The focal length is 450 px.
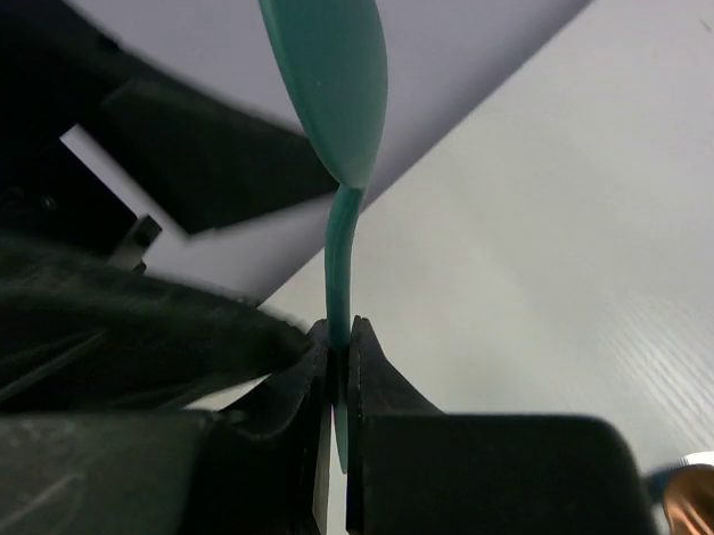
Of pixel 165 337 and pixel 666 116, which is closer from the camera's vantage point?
pixel 165 337

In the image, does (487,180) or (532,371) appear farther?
(487,180)

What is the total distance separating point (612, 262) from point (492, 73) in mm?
296

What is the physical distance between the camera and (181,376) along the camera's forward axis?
10.3 centimetres

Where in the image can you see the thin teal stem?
[337,237]

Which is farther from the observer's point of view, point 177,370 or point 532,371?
point 532,371

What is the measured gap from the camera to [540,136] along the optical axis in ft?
1.353

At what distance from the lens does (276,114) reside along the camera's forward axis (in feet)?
1.570

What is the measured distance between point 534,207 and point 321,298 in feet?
0.831

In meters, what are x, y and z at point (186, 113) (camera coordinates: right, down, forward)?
(-0.047, -0.043, 0.124)

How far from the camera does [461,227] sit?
1.407ft

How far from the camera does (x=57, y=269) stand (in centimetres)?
8.9

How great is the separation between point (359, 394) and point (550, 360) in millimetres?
277

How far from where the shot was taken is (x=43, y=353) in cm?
10.0

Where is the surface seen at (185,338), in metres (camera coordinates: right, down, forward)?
(-0.036, 0.015, 0.095)

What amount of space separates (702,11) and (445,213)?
0.259 meters

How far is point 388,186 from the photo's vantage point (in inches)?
22.61

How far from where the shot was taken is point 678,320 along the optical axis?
0.911 ft
